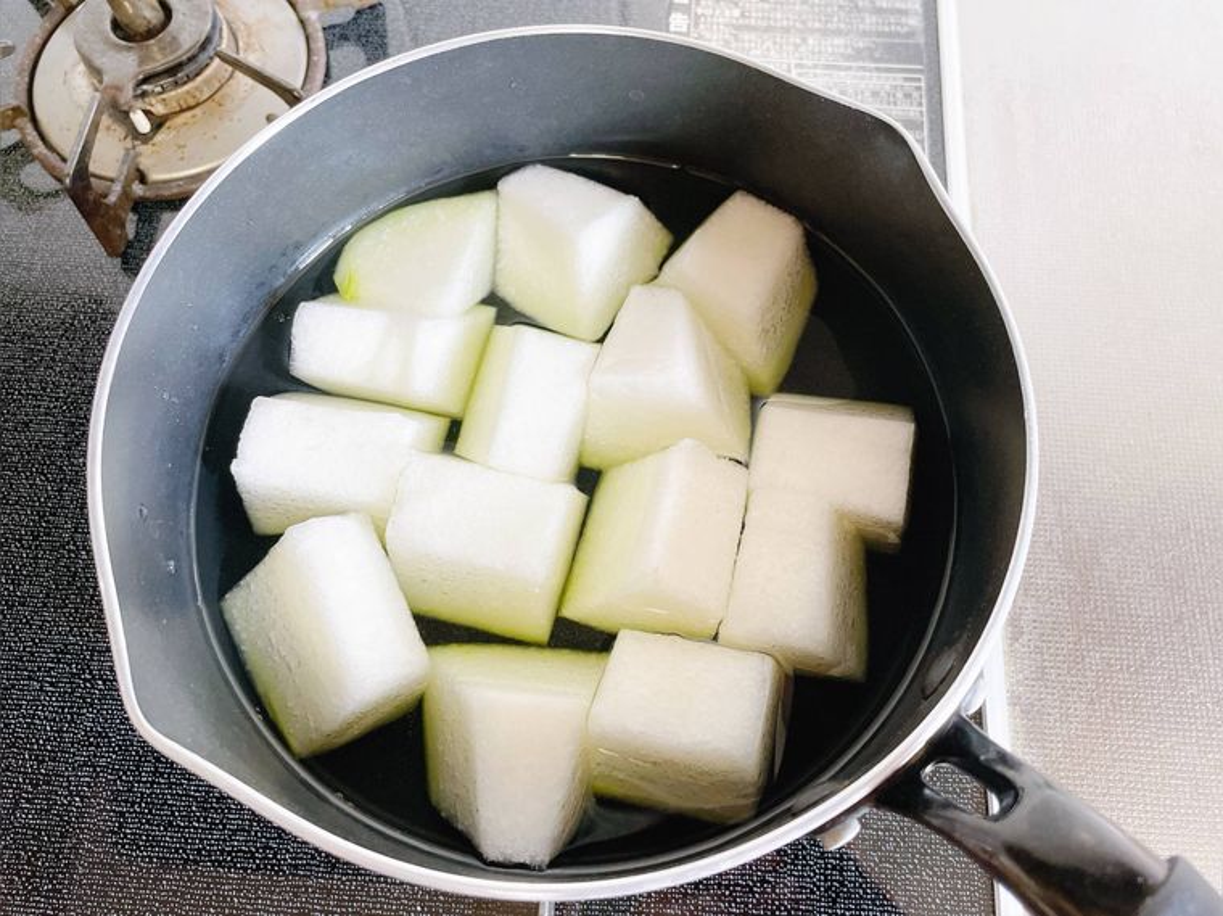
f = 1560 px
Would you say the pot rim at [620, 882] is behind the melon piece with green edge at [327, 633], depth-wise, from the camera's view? No.
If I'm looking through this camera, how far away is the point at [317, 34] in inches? 14.8
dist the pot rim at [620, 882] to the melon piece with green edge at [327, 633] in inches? 3.4
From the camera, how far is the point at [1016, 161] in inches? 15.8
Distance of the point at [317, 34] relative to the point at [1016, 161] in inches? 7.1
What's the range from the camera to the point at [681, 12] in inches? 15.7
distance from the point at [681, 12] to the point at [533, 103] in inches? 2.3
